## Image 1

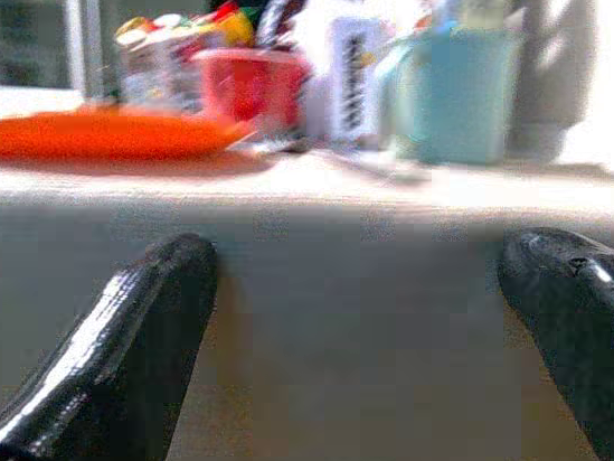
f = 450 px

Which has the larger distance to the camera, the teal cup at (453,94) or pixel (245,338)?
teal cup at (453,94)
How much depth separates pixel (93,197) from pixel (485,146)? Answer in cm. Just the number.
15.7
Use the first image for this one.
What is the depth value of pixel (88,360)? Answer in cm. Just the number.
6.0
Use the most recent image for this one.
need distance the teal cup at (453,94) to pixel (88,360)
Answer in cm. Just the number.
23.6
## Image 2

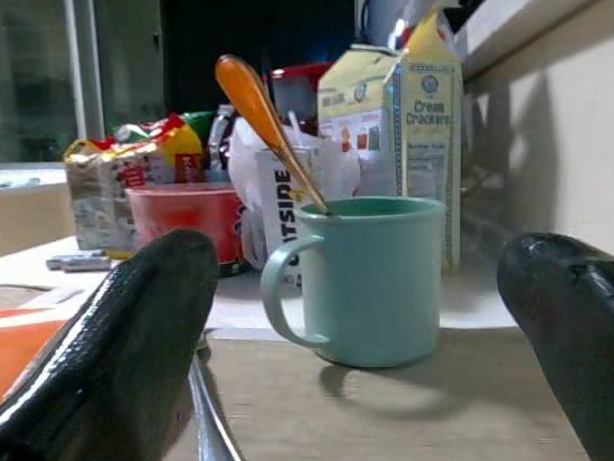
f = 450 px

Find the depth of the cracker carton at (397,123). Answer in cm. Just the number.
36.0
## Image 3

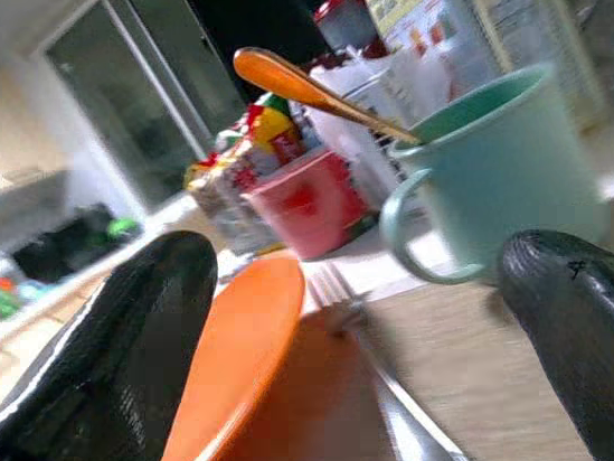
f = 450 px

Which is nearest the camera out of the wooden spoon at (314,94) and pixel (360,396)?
wooden spoon at (314,94)
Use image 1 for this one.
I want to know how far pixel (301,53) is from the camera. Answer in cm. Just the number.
40.8
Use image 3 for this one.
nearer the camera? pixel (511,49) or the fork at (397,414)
fork at (397,414)
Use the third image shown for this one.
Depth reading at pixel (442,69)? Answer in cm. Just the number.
33.0
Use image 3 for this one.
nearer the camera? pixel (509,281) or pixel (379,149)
pixel (509,281)
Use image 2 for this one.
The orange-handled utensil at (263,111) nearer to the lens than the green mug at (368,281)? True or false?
True.
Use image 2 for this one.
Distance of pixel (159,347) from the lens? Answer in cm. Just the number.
6.9
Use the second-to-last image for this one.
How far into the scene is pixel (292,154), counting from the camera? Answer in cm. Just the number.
19.0
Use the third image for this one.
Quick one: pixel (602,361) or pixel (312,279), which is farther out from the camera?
pixel (312,279)
